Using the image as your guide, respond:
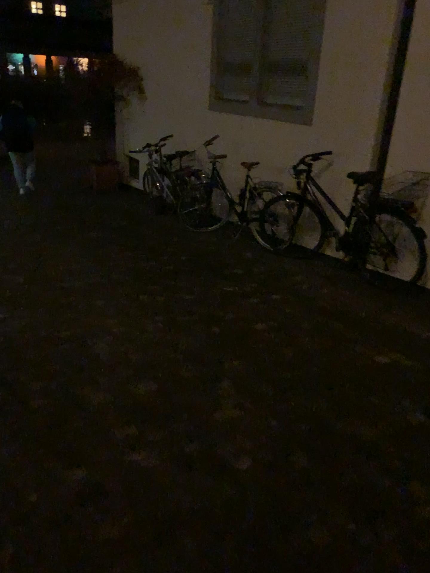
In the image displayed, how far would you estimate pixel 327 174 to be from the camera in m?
4.51

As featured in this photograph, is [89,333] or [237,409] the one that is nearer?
[237,409]

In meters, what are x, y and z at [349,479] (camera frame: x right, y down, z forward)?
(0.52, 0.76, 1.82)

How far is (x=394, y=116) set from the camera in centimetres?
375

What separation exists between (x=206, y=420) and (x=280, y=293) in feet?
6.10

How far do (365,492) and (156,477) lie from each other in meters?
0.78

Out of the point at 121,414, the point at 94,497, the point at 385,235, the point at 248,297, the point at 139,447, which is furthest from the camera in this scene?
the point at 385,235

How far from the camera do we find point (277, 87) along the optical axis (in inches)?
188

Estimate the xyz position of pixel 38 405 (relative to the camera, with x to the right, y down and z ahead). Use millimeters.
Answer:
(-827, 587, 2225)

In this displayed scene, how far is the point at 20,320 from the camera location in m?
3.13

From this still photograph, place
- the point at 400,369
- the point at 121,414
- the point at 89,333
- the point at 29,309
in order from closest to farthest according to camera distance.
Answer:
1. the point at 121,414
2. the point at 400,369
3. the point at 89,333
4. the point at 29,309

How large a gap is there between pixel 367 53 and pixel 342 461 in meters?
3.37

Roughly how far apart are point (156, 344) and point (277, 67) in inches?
128

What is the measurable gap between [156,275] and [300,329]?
1.52m

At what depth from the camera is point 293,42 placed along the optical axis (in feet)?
14.7

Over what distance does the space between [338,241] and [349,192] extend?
0.48m

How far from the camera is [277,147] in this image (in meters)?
4.97

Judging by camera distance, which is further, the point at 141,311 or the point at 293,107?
the point at 293,107

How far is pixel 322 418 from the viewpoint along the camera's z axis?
2.20 m

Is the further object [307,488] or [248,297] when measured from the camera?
[248,297]

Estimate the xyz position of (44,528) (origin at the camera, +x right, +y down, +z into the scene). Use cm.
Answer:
(-57, 83, 158)

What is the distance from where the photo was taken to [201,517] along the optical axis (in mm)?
1633

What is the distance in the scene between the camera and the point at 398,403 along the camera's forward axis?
7.72ft
